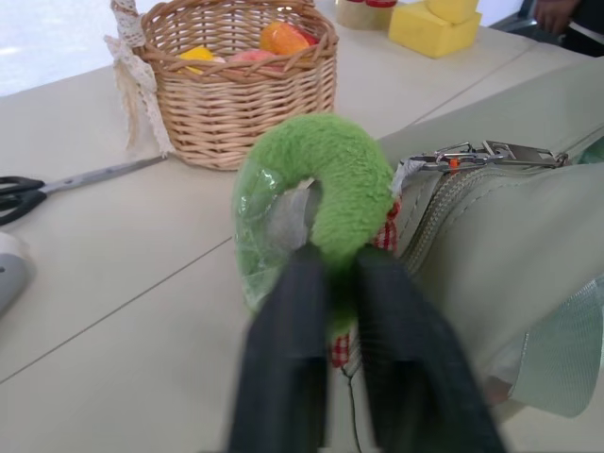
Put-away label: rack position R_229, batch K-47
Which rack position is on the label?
The rack position on the label is R_229.
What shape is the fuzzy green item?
Curved, like an arch
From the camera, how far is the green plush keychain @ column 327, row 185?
9.8 cm
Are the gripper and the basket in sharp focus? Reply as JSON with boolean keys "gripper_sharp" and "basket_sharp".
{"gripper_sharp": false, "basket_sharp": true}
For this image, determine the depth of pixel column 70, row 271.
27.7 cm
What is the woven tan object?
A wicker basket
